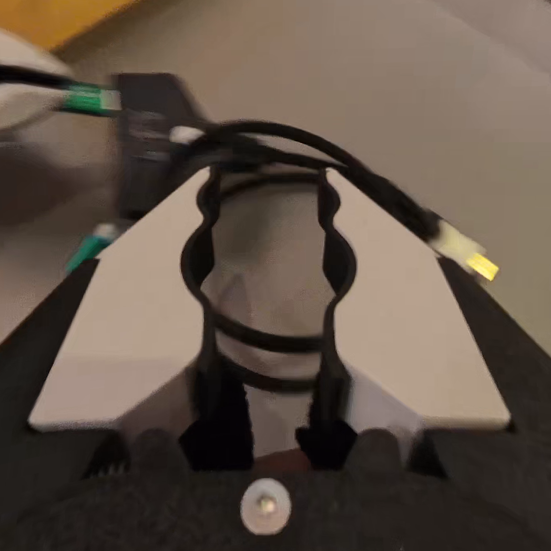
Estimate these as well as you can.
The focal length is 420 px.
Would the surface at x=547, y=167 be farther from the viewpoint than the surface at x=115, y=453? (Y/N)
Y

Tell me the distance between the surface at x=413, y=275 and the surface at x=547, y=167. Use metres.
0.240 meters

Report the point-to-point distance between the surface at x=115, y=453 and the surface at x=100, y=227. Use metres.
0.223 meters

